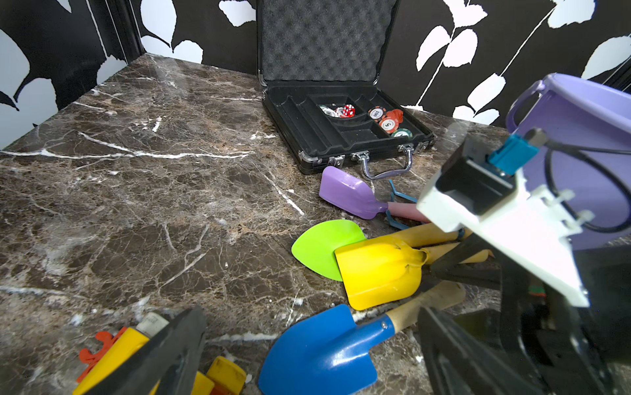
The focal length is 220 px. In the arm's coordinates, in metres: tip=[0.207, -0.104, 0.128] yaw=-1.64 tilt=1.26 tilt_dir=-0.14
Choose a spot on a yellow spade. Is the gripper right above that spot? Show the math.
Yellow spade: at (380, 264)
Spot straight below the gripper: (278, 367)
Error right in the picture ≈ 0.097 m
Error up in the picture ≈ 0.083 m
Picture right, in the arm's axes = (cos(yaw), sin(yaw)) = (cos(-1.64), sin(-1.64)) = (-0.069, -0.998)
Picture up, in the arm's axes = (-sin(yaw), cos(yaw)) = (0.998, -0.069)
Move = error right × picture right + error up × picture up = 0.097 × (-0.069, -0.998) + 0.083 × (0.998, -0.069) = (0.076, -0.103) m
Goal = tip + move = (0.207, -0.104) + (0.076, -0.103) = (0.283, -0.207) m
Distance to move = √(0.076² + (-0.103)²) = 0.128 m
Lined up (within 0.02 m)? 0.128 ≥ 0.02, so no
